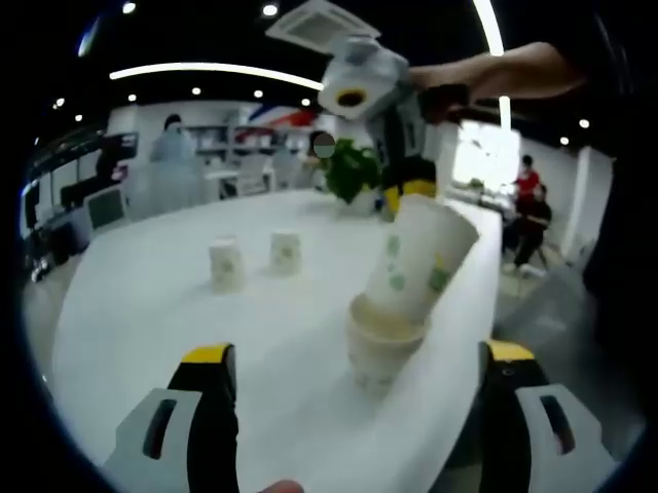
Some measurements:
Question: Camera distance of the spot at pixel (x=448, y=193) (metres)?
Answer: 3.116 metres

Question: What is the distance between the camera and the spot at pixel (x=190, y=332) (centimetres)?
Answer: 22.9 centimetres

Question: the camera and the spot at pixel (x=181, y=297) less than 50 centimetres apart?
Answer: yes

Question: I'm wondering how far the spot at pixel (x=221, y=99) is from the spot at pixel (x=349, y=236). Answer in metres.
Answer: 5.239 metres

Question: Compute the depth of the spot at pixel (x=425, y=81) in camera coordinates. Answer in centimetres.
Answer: 16.9 centimetres

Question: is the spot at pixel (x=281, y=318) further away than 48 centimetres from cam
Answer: no

